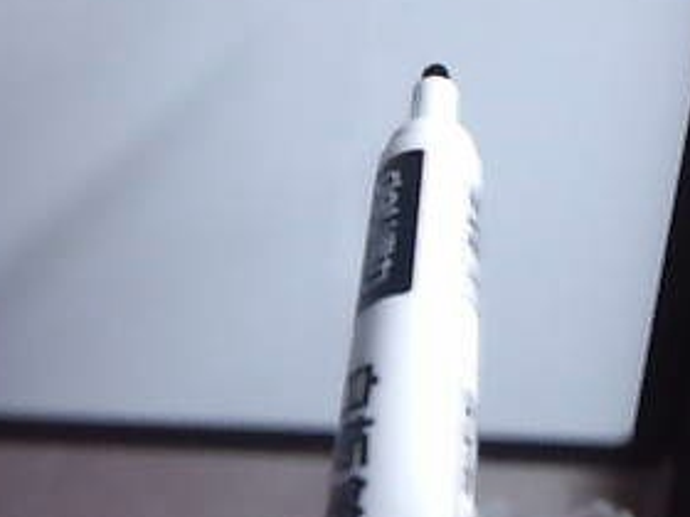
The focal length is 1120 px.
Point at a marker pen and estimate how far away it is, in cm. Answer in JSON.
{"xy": [400, 500], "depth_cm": 9.8}
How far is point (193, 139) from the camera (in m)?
0.430
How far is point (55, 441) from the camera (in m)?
0.491
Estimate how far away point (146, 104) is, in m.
0.423
